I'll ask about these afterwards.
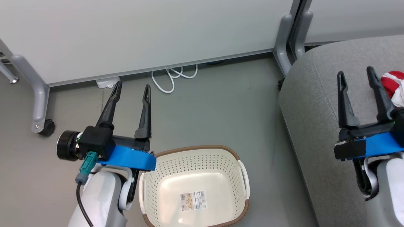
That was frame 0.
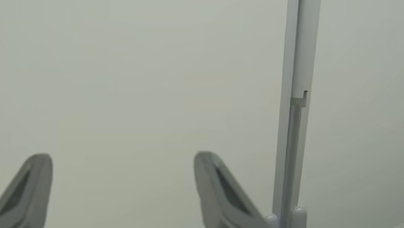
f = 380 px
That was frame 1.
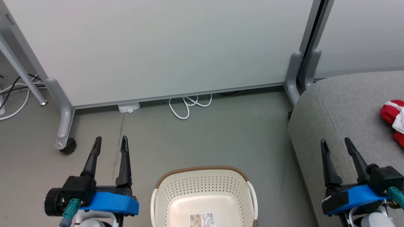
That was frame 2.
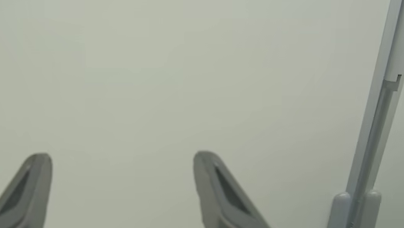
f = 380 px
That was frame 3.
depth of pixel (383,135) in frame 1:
0.956 meters
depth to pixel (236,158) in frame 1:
0.757 meters
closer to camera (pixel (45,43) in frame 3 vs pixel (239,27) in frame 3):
pixel (45,43) in frame 3
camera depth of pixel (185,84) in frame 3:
0.698 meters
